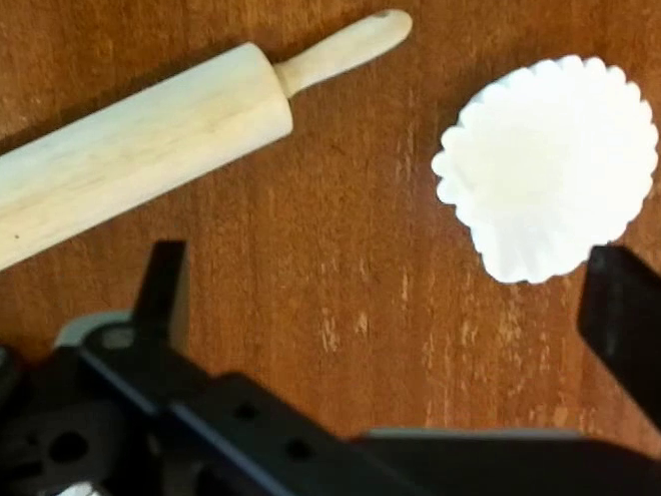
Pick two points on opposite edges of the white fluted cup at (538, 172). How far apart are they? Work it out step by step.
Actual size ≈ 13.8 cm
Edges: (461, 223), (647, 101)
Size in pixels = sqrt((647 - 461)^2 + (223 - 101)^2) = 222 px
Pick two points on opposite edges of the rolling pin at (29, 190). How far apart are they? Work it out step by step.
Actual size ≈ 5.6 cm
Edges: (11, 150), (54, 244)
Size in pixels = sqrt((54 - 11)^2 + (244 - 150)^2) = 103 px
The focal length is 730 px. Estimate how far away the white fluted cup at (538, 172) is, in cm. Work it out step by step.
Distance from the camera = focal length * actual size / size in pixels = 730 * 13.8 / 222 = 45.4 cm
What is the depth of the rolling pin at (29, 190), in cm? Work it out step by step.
Distance from the camera = focal length * actual size / size in pixels = 730 * 5.6 / 103 = 39.7 cm
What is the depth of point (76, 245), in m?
0.453
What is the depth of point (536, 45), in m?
0.486
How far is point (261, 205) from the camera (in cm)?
47.2
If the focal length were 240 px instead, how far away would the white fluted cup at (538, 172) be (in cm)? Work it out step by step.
Distance from the camera = focal length * actual size / size in pixels = 240 * 13.8 / 222 = 14.9 cm
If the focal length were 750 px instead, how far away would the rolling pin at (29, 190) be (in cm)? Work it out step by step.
Distance from the camera = focal length * actual size / size in pixels = 750 * 5.6 / 103 = 40.8 cm
